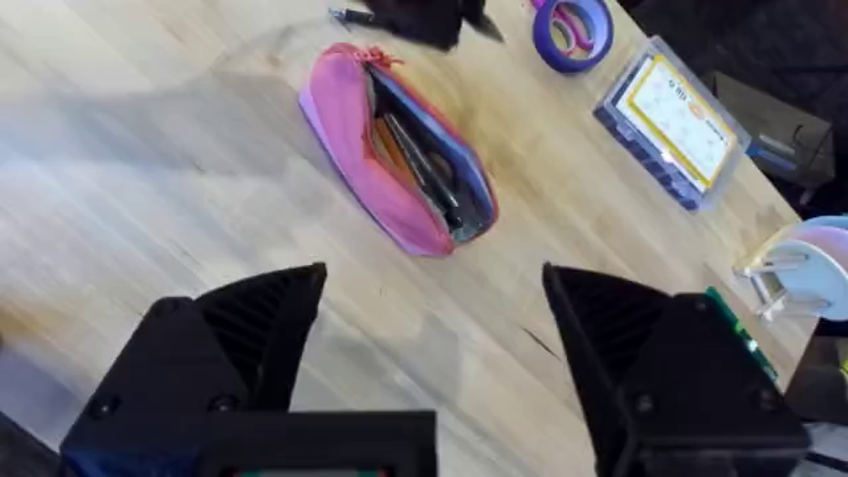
1. Please report the distance between the lens and the pink bag. Answer in millimeters.
Approx. 417 mm
2. What width must the gripper clear to close on the pink bag? Answer in millimeters.
Approx. 109 mm
3. Please, the length of the pink bag? Answer in millimeters.
Approx. 223 mm
